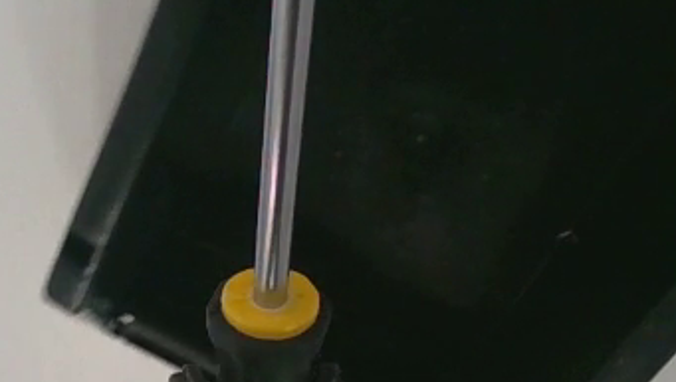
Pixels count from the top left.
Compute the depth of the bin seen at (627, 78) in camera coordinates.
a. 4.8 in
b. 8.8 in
b
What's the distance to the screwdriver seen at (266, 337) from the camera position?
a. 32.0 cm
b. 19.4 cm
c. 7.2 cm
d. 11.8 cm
d
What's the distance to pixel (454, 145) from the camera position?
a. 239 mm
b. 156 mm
a
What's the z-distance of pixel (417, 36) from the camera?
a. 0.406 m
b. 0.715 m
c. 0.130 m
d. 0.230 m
d
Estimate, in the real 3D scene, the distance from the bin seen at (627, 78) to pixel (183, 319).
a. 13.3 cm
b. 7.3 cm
a
